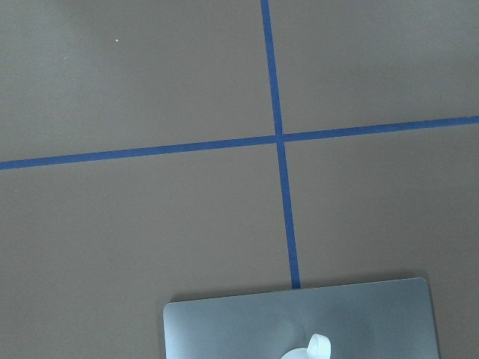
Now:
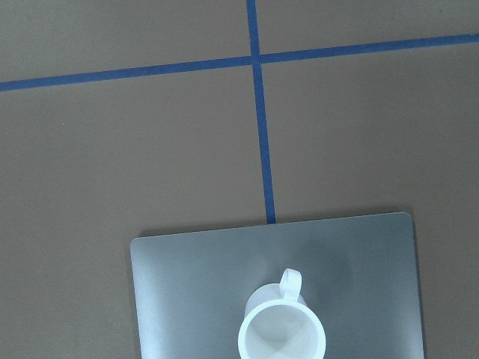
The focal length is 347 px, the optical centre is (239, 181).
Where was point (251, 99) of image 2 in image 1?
[275, 173]
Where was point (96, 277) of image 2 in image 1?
[128, 342]
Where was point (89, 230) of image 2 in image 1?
[123, 295]
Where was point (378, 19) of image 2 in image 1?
[386, 104]
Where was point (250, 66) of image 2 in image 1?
[274, 144]
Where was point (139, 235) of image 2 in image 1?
[171, 300]
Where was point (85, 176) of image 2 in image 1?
[122, 243]
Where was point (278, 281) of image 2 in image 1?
[306, 346]
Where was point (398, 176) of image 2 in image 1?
[412, 243]
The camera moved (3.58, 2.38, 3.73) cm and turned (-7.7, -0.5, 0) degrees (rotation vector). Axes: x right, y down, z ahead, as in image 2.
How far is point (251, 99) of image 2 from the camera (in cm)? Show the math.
In image 1: (275, 173)
Lens distortion: small
Without the rotation = (275, 173) rotated by (7.7, 0.5, 0) degrees = (279, 126)
Disparity in x = 279 - 251 = 28 px
Pixels from centre = 279 - 239 = 40 px
Depth = (focal length * move right - pixels from centre * move ahead) / disparity = (347 * 3.58 - 40 * 3.73) / 28 = (1242.26 - 149.2) / 28 = 1093.06 / 28 = 39.0 cm
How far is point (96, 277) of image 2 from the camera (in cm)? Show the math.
In image 1: (128, 342)
Lens distortion: small
Without the rotation = (128, 342) rotated by (7.7, 0.5, 0) degrees = (137, 288)
Disparity in x = 137 - 96 = 41 px
Pixels from centre = 137 - 239 = -102 px
Depth = (focal length * move right - pixels from centre * move ahead) / disparity = (347 * 3.58 - (-102) * 3.73) / 41 = (1242.26 - (-380.46)) / 41 = 1622.72 / 41 = 39.6 cm
